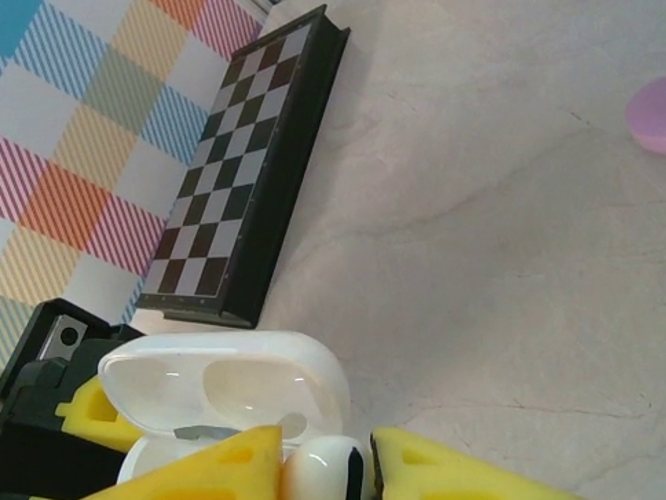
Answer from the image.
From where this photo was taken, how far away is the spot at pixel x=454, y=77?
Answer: 0.460 m
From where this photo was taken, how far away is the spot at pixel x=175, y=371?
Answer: 0.105 m
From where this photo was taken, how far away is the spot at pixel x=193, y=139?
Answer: 0.800 m
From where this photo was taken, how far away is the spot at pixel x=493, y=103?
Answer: 0.418 m
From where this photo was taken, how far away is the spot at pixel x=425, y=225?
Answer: 0.415 m
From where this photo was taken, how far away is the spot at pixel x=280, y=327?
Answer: 0.483 m
